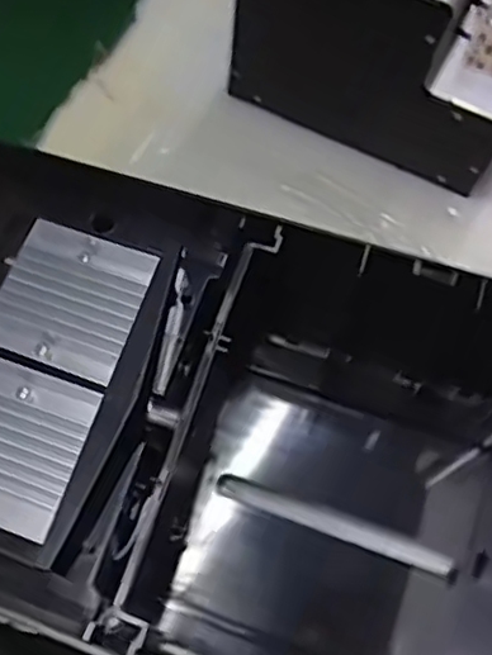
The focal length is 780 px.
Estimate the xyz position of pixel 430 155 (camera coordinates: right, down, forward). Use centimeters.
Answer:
(11.5, -11.1, 50.8)

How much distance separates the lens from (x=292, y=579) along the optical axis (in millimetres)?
414

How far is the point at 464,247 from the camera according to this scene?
0.510 metres

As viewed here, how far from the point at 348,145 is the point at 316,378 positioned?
174mm

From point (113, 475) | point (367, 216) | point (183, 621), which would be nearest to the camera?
point (113, 475)

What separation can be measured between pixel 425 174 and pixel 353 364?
0.152 m

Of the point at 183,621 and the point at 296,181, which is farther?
the point at 296,181

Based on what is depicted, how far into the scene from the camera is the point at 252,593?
1.341 ft

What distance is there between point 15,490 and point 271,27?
1.035 feet

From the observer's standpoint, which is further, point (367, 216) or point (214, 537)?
point (367, 216)

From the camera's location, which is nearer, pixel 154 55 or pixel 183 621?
pixel 183 621

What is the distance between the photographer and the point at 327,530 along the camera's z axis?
42.8cm

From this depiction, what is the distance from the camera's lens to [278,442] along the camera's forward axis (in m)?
0.535

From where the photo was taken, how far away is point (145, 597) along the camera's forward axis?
1.311ft

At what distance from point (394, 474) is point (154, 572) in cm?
19.5

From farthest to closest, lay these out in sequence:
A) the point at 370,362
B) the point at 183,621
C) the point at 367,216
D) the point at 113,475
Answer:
1. the point at 367,216
2. the point at 370,362
3. the point at 183,621
4. the point at 113,475

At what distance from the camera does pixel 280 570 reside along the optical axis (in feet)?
1.364

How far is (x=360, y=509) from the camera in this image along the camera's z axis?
0.536 m

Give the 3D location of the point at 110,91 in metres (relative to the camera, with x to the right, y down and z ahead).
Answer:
(-0.096, -0.168, 0.537)

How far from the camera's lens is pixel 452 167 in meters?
0.508

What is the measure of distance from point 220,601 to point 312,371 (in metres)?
0.135

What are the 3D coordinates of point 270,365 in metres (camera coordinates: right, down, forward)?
(0.013, 0.021, 0.457)

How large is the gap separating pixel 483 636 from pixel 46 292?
27.1 cm
